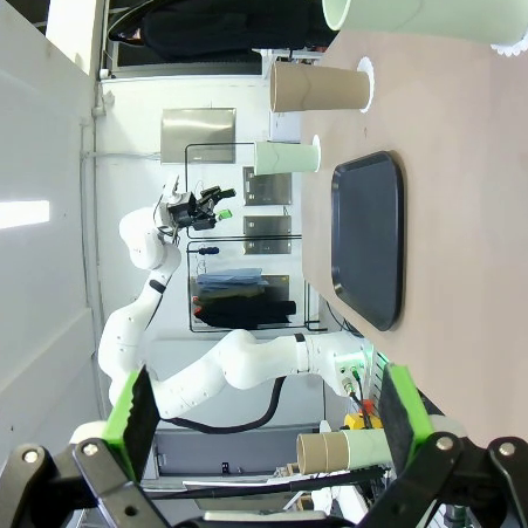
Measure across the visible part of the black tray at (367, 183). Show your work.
Actual size: about 26.4 cm
Opposite edges: (367, 156), (367, 320)
Size in the image = 320 - 156 = 164 px
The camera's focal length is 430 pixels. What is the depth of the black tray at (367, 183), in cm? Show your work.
Distance from the camera = focal length * actual size / size in the image = 430 * 26.4 / 164 = 69.2 cm
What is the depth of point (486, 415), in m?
0.352
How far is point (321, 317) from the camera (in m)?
4.386
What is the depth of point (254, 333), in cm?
439.2
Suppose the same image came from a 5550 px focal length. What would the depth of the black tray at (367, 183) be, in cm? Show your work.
Distance from the camera = focal length * actual size / size in the image = 5550 * 26.4 / 164 = 893.4 cm
